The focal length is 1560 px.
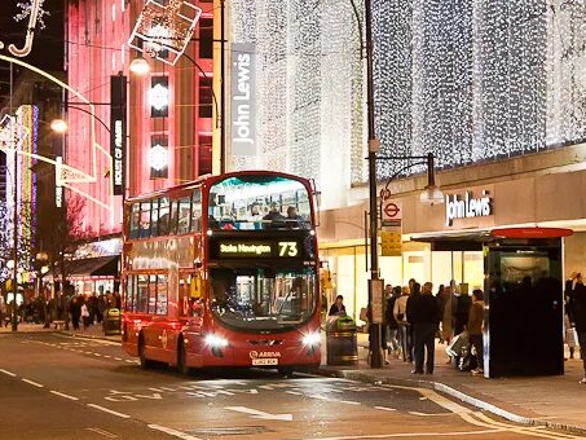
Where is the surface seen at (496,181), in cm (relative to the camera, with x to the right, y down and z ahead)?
(540, -101, 4122)

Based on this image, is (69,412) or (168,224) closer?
(69,412)

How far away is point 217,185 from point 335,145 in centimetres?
2503

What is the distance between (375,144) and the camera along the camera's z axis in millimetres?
32661

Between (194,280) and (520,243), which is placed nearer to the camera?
(520,243)

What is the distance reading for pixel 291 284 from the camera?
31.8 meters

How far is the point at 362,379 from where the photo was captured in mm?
30781

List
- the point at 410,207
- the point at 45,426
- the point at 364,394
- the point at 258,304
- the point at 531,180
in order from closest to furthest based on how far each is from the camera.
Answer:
the point at 45,426
the point at 364,394
the point at 258,304
the point at 531,180
the point at 410,207

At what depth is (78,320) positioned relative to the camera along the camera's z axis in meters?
74.8

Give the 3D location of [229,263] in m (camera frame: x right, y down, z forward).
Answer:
(-1.25, 0.86, 31.14)

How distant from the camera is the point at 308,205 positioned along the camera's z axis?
3191cm

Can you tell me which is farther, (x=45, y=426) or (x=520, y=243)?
(x=520, y=243)

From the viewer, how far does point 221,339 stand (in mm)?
31327

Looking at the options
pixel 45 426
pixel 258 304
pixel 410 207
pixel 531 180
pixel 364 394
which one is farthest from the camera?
pixel 410 207

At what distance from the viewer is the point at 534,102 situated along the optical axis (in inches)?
1571

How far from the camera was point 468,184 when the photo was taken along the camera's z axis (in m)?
43.7

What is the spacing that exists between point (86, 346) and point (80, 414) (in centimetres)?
3045

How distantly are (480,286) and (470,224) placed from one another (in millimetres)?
2218

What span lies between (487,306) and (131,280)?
12610 millimetres

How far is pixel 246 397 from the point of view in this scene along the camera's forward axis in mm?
26041

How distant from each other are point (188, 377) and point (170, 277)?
224 centimetres

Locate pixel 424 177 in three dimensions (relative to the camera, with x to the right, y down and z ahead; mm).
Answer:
(4050, -1291, 47729)

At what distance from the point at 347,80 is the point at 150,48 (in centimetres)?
1740
